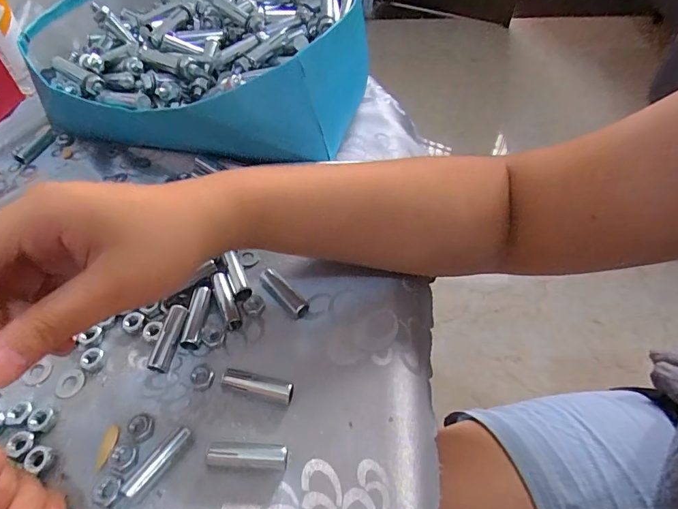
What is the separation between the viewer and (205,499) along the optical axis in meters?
0.204

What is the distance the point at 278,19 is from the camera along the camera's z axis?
35.5 centimetres

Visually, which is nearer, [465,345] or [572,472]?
[572,472]

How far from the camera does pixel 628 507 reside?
0.991 feet

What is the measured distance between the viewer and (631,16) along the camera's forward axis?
1.961 metres

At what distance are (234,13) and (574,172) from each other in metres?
0.276

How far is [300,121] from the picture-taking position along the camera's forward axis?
31.4 cm

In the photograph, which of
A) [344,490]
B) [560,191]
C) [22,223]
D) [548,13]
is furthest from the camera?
[548,13]

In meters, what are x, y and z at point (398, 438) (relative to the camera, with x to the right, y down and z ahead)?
(0.029, 0.093, 0.226)

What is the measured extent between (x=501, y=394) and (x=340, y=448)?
932 millimetres

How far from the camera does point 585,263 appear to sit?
0.937 feet

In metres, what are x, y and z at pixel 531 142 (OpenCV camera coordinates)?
(0.780, -0.462, 1.828)

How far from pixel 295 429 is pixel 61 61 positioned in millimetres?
313

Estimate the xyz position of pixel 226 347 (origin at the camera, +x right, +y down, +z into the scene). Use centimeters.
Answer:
(-6.8, 5.6, 25.4)

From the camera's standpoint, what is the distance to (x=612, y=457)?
1.049 feet

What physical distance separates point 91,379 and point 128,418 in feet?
0.120

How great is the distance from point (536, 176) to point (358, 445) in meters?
0.200

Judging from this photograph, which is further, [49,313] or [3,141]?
[3,141]

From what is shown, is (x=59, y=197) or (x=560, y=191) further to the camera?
(x=560, y=191)

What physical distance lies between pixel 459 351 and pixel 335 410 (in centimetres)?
92.3

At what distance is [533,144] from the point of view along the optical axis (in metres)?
1.838

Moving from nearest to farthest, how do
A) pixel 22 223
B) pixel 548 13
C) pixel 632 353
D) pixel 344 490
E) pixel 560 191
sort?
1. pixel 22 223
2. pixel 344 490
3. pixel 560 191
4. pixel 632 353
5. pixel 548 13

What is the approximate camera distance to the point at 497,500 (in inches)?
11.27
